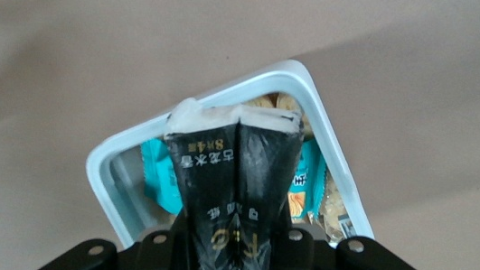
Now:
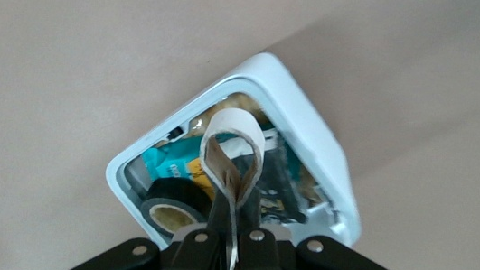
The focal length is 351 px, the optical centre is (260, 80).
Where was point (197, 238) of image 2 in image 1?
on the gripper
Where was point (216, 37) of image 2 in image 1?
[242, 33]
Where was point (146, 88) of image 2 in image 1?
[150, 72]
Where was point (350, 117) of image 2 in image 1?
[368, 151]
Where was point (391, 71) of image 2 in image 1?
[424, 110]
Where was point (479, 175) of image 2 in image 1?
out of view
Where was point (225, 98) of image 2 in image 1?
[257, 97]
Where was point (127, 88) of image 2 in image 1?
[128, 69]
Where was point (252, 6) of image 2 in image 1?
[290, 8]
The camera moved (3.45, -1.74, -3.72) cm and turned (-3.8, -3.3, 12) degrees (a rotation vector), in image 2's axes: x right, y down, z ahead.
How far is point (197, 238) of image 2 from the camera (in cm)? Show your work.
In image 1: it moves with the camera, so can't triangulate
Depth by eye ≈ 11.5 cm
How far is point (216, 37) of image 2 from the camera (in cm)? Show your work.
In image 1: (242, 33)
Lens distortion: small
With the camera's turn undone = (242, 33) rotated by (3.8, 3.3, -12) degrees = (250, 12)
Shift in x = 250 - 216 = 34 px
Pixels from centre = 250 - 260 = -10 px
Depth = (focal length · move right - pixels from centre · move ahead) / shift = (351 · 3.45 - (-10) · (-3.72)) / 34 = (1210.95 - 37.2) / 34 = 1173.75 / 34 = 34.5 cm
